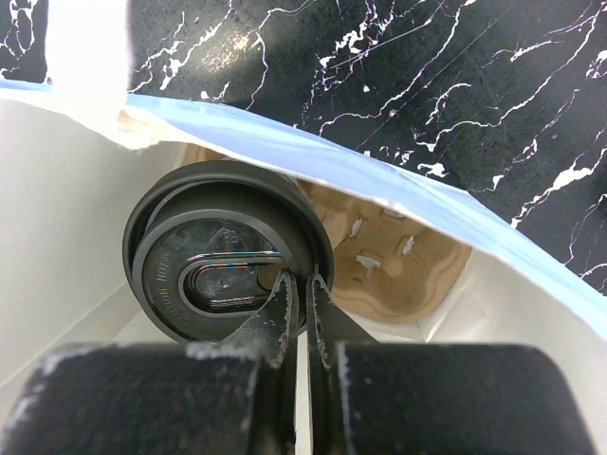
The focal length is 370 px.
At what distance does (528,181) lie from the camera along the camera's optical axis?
28.6 cm

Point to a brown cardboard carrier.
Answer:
(379, 256)

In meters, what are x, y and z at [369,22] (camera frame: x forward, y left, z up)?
(0.263, -0.044, 0.150)

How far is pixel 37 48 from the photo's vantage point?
0.967ft

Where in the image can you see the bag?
[314, 157]

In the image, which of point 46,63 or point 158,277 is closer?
point 158,277

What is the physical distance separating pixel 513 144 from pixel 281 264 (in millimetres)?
222

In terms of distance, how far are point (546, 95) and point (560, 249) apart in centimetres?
12.3

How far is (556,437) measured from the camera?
0.095 ft

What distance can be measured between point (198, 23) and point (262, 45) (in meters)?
0.051

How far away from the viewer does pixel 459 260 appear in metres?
0.266

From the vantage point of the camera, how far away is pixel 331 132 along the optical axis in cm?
29.1

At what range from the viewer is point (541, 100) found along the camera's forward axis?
0.267 m

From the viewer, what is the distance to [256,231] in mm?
146

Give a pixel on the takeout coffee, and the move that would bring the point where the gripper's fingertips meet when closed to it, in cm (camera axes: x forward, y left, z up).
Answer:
(222, 261), offset (0.6, 3.4, 0.7)

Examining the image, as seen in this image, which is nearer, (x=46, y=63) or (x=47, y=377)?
(x=47, y=377)

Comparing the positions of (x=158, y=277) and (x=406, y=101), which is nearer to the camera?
(x=158, y=277)

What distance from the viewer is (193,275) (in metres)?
0.157

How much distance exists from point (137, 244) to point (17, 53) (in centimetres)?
26.2

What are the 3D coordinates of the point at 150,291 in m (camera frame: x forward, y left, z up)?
(0.157, 0.067, -0.025)
